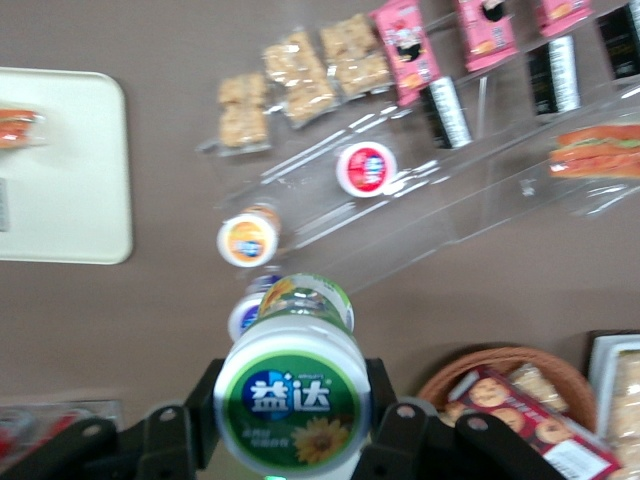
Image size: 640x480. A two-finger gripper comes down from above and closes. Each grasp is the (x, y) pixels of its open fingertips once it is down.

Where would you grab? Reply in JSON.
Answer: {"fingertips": [[356, 203], [370, 133]]}

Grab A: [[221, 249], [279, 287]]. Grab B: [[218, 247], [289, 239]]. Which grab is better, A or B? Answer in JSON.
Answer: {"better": "B", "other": "slips"}

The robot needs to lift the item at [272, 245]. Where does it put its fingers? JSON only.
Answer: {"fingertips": [[225, 212], [280, 258]]}

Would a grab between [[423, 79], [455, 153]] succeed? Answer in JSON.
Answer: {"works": true}

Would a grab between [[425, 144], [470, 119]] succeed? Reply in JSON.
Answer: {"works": true}

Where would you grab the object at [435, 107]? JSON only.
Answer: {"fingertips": [[411, 128], [470, 100]]}

